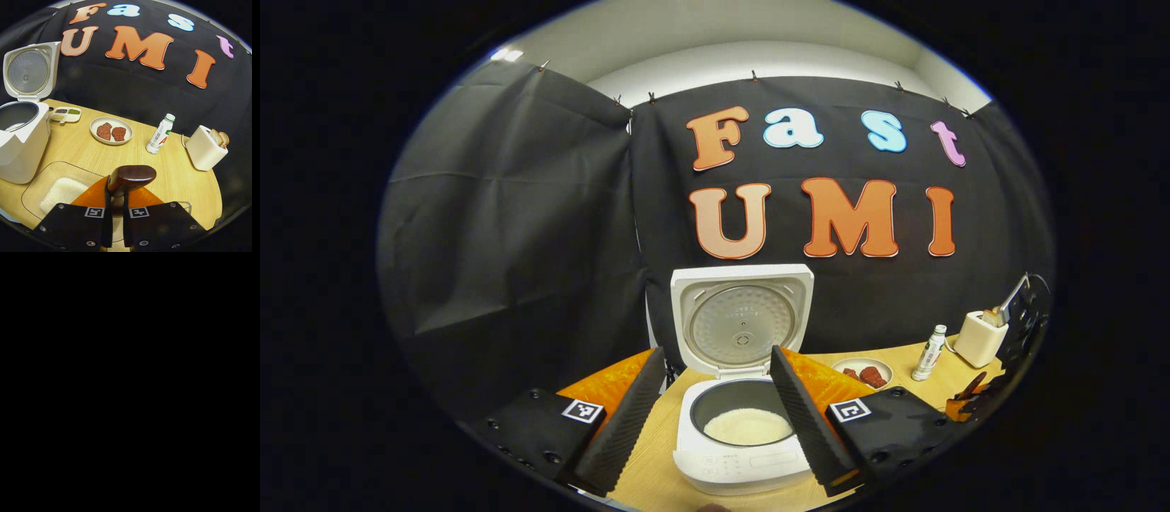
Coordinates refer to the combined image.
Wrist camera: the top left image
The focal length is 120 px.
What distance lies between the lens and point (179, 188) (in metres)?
0.32

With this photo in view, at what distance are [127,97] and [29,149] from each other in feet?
2.09

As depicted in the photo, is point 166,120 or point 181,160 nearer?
point 166,120

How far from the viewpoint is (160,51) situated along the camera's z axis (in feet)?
1.69

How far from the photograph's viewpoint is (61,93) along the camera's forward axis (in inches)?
30.19

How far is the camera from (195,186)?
13.05 inches

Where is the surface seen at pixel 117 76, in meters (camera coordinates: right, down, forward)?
(-0.046, -0.354, 0.649)

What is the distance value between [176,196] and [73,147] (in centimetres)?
43.3

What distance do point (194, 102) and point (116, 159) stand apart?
25.23 inches

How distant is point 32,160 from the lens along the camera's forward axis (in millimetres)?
218

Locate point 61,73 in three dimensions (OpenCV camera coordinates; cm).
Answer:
(-47.5, -46.1, 66.9)

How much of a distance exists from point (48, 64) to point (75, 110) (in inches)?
16.95

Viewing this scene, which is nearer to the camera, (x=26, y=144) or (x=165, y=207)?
(x=165, y=207)

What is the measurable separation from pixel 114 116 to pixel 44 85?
0.49 m

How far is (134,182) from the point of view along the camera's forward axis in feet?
0.23

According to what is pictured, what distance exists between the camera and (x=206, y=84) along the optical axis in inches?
22.09

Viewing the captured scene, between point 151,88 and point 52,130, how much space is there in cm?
61.7

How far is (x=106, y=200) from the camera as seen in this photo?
0.265 ft

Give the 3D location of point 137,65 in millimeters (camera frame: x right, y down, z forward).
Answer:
(77, -415, 592)

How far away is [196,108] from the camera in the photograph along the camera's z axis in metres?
0.67

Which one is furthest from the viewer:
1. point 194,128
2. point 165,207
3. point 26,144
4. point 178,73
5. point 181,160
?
point 194,128

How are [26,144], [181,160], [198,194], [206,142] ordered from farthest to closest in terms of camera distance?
[181,160] > [206,142] > [198,194] > [26,144]

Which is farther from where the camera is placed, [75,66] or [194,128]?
[194,128]
